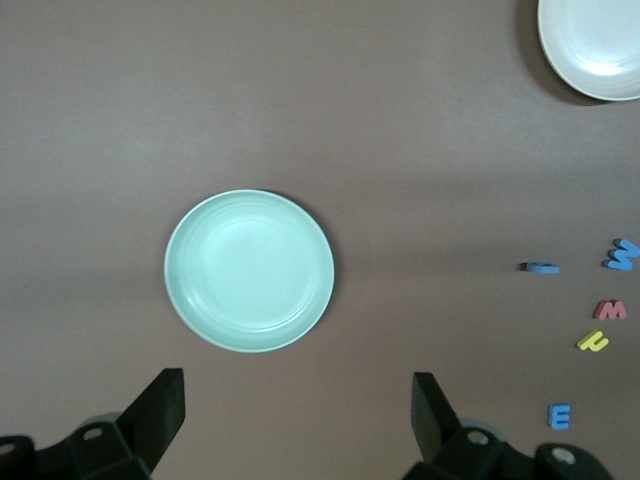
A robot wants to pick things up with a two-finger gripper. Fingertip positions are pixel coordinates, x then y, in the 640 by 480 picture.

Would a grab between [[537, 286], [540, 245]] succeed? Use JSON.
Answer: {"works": true}

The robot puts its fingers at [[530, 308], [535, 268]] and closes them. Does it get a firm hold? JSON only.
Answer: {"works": false, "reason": "finger_hits_object"}

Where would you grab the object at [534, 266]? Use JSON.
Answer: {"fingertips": [[537, 277], [539, 254]]}

